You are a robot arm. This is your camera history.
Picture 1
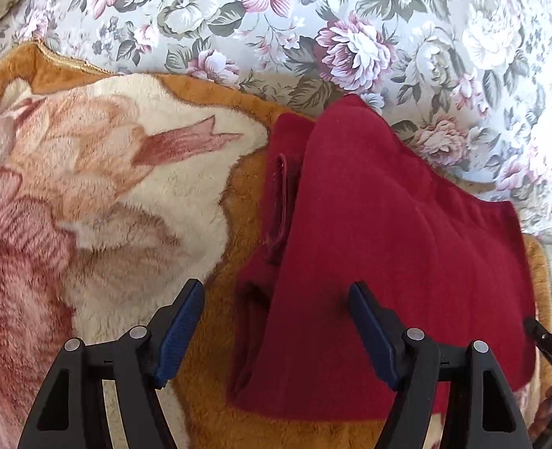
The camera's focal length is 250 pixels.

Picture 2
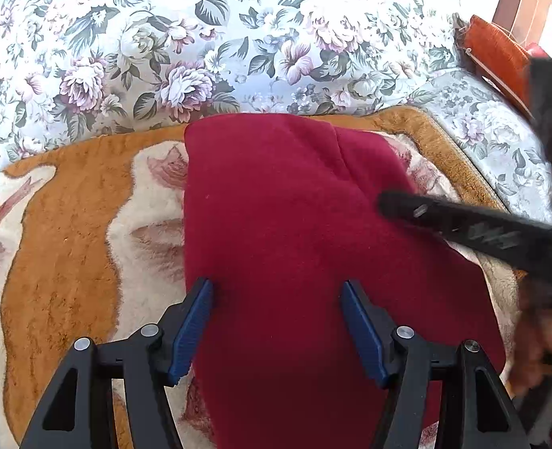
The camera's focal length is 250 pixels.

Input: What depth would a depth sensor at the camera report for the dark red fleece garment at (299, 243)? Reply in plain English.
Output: It's 124 mm away.
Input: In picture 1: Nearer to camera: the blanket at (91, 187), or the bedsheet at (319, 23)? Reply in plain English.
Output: The blanket is the nearer one.
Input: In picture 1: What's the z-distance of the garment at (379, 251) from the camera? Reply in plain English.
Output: Its depth is about 144 mm.
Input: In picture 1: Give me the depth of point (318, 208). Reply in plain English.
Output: Looks like 131 mm.
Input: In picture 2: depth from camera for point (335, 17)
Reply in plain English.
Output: About 271 mm from the camera.
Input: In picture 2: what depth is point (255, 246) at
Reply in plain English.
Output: Somewhere near 122 mm.
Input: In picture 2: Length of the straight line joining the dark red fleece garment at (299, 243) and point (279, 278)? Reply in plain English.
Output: Roughly 21 mm.
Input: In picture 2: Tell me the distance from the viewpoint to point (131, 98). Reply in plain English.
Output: 259 mm from the camera.
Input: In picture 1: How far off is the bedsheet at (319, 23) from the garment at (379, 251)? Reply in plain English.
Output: Around 216 mm, point to point.
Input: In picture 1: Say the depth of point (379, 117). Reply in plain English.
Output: About 200 mm.
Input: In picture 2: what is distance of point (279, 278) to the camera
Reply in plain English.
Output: Looks like 114 mm.
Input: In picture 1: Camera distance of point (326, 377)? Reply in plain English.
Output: Estimated at 106 mm.
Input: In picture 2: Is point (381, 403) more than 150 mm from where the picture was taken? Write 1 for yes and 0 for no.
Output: 0
